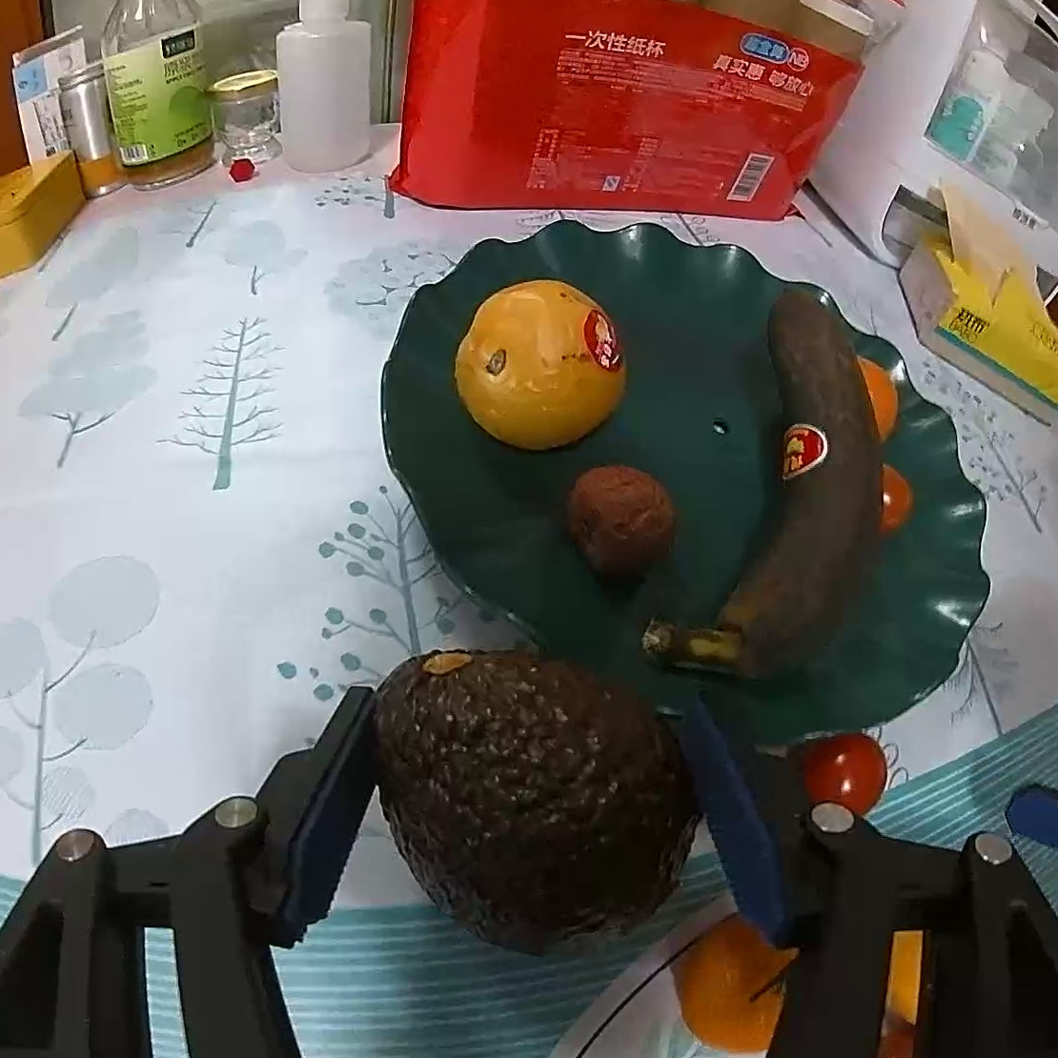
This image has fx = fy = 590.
Operator: Reading the objects left to right like words in a sentence, does the small brown fruit seen at (x=619, y=521) come after or before the blackened banana? Return JSON.
Robot: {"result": "before"}
Operator: If the green scalloped plate seen at (x=722, y=288) were slid straight up to the top edge of the photo, would it still be in the right half? Return JSON.
Robot: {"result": "yes"}
Operator: Panning which way, right or left, would bring the blackened banana through the centre of the view before it exits? Return JSON.
Robot: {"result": "right"}
Operator: Rotating the image by a full turn, which half holds the green scalloped plate seen at (x=722, y=288), right or left? Return JSON.
Robot: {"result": "right"}
Operator: Suppose both were swapped for identical balls at the same spots. Which ball would appear tinier, the dark bumpy avocado or the blackened banana? Return JSON.
Robot: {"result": "the blackened banana"}
Operator: If the camera were focused on the dark bumpy avocado, would switching to the small brown fruit seen at (x=619, y=521) mean focusing farther away? Return JSON.
Robot: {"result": "yes"}
